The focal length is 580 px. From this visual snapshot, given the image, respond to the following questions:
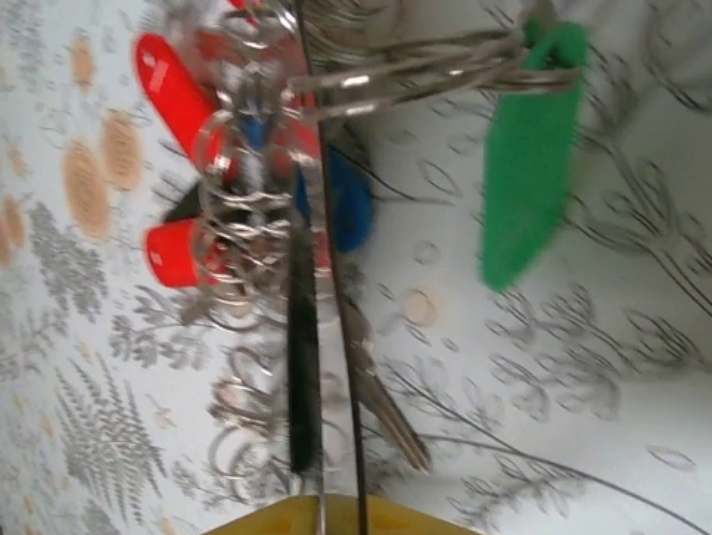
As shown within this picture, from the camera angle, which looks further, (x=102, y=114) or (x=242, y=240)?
(x=102, y=114)

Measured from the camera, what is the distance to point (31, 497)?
1.510 feet

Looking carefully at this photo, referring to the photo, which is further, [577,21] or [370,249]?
[370,249]

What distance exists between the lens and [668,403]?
0.104 metres

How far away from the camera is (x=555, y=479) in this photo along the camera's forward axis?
123mm

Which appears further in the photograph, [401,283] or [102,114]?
[102,114]

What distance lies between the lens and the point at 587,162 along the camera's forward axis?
10.4 centimetres

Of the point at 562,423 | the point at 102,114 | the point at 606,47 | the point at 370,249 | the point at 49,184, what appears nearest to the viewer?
the point at 606,47

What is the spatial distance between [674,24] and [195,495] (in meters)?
0.237

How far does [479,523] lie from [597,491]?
0.034 meters

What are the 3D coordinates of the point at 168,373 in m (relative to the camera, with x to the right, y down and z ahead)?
(-0.077, 0.044, 0.231)

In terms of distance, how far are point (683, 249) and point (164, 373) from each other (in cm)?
19.7

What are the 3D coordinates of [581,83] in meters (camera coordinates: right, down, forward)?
(0.038, -0.031, 0.101)

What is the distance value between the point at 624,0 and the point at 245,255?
108mm

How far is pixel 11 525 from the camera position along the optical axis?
56.3 cm

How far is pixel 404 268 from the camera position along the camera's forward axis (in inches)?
5.38

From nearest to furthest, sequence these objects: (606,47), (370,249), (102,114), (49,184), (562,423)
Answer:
(606,47), (562,423), (370,249), (102,114), (49,184)

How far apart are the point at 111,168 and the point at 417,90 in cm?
15.6

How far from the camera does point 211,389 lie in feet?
0.692

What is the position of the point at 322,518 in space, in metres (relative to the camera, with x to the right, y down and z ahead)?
(-0.005, 0.036, 0.080)

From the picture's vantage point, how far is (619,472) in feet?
0.369

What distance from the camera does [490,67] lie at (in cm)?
10.4

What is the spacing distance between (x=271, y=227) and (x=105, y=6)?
4.31 inches
